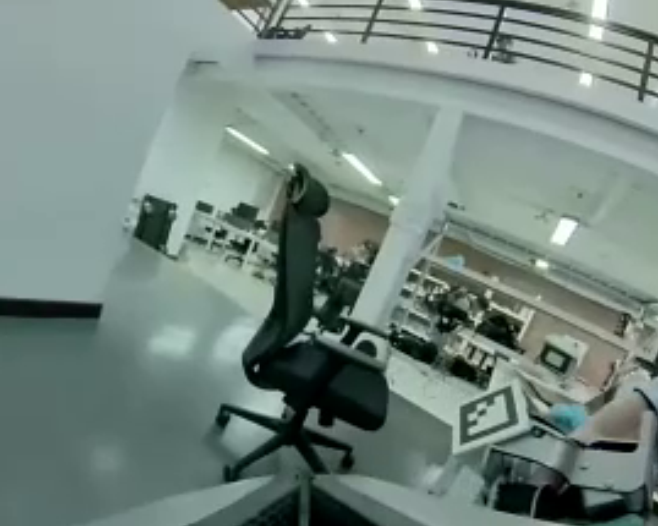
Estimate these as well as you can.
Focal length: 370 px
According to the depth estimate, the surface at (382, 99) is 317 cm from the camera.
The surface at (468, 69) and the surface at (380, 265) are 171 cm apart.
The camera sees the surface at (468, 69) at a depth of 271 cm.
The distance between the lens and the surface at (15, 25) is 103 cm.
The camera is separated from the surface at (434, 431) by 235 cm.
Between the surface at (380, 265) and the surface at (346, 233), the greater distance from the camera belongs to the surface at (346, 233).
